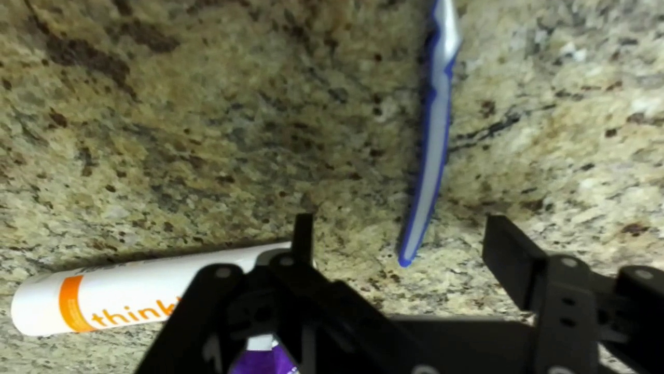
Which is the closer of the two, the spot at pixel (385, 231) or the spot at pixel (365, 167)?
Closer: the spot at pixel (365, 167)
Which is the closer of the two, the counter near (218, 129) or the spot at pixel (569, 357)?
Closer: the spot at pixel (569, 357)
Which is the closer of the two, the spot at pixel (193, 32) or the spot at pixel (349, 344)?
Closer: the spot at pixel (349, 344)
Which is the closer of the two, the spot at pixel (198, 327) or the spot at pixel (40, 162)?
Closer: the spot at pixel (198, 327)
